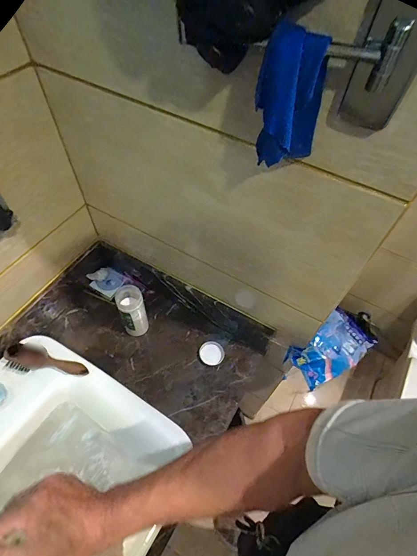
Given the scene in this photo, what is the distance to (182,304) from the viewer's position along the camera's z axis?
32.86 inches

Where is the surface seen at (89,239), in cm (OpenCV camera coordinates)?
(-30.4, -9.8, 82.2)

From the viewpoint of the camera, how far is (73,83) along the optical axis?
0.526 meters

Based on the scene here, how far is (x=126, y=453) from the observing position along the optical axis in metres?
0.601

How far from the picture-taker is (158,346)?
0.786 meters

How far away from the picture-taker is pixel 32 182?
627 millimetres

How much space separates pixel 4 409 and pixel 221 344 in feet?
1.541

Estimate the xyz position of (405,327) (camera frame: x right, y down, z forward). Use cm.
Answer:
(78.4, 19.5, 127.7)

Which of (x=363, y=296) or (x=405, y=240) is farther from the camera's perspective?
(x=363, y=296)

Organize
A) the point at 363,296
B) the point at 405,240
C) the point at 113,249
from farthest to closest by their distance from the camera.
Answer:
the point at 363,296 → the point at 405,240 → the point at 113,249

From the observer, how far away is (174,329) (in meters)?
0.816

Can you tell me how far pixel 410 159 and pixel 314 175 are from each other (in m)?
0.107

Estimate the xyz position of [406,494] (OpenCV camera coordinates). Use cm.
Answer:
(13.6, 14.8, 22.0)

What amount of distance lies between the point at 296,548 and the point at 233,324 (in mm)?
487

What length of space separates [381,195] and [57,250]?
26.06 inches

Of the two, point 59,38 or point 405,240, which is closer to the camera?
point 59,38

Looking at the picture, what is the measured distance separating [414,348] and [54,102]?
121.3 centimetres

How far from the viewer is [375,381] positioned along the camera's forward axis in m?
1.413

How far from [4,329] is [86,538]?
51.1 cm

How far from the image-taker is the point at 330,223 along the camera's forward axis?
46.5 cm

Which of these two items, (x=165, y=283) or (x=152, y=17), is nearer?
(x=152, y=17)

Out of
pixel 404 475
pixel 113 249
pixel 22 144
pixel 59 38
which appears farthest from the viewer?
pixel 113 249

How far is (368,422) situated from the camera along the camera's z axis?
0.295 metres
